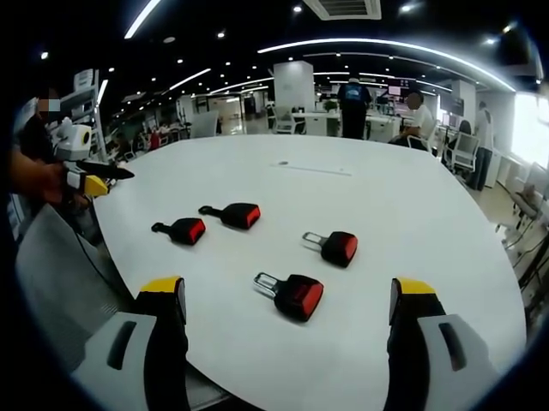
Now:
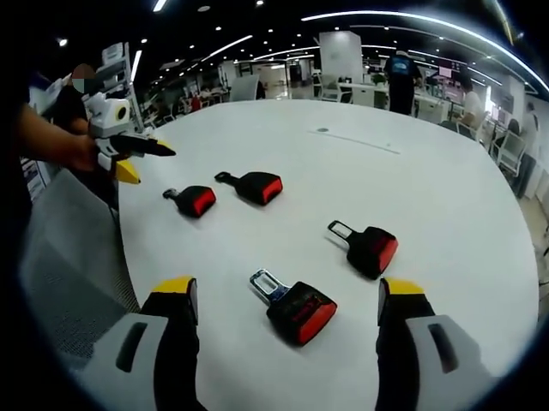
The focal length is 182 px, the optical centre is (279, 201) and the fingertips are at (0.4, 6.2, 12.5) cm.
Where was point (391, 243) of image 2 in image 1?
[352, 240]
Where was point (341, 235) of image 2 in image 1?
[314, 241]
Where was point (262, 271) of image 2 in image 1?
[262, 273]
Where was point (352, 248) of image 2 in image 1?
[323, 249]
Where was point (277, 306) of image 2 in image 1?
[281, 293]
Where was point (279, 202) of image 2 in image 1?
[259, 225]
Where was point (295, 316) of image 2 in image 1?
[296, 296]
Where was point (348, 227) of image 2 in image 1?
[318, 235]
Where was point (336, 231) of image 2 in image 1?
[309, 239]
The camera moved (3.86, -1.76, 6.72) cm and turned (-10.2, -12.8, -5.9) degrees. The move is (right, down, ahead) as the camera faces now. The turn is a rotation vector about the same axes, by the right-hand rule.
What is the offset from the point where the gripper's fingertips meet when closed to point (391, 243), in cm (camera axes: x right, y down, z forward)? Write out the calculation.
In image 1: (352, 240)
Lens distortion: too large to triangulate
Depth by eye ~ 16.6 cm
Right of the camera ~ 12.1 cm
Down from the camera ~ 4.6 cm
Offset = (right, down, depth) - fingertips = (12.1, 4.6, 16.6) - (0.4, 6.2, 12.5) = (11.7, -1.6, 4.1) cm
Between the fingers? no
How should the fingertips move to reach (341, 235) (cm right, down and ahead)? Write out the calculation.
In image 1: (314, 241)
Lens distortion: small
Without the rotation = (314, 241) rotated by (10.2, 12.8, 5.9) degrees = (354, 215)
Parallax in y = 215 - 235 = -20 px
Pixels from centre = 215 - 201 = 14 px
Depth = (focal length * move down - pixels from centre * move ahead) / parallax = (182 * (-1.76) - 14 * 6.72) / (-20) = (-320.32 - 94.08) / (-20) = -414.4 / (-20) = 20.7 cm
Right of the camera ~ 7.5 cm
Down from the camera ~ 4.2 cm
Offset = (right, down, depth) - fingertips = (7.5, 4.2, 20.7) - (0.4, 6.2, 12.5) = (7.1, -2.0, 8.2) cm
Between the fingers? no
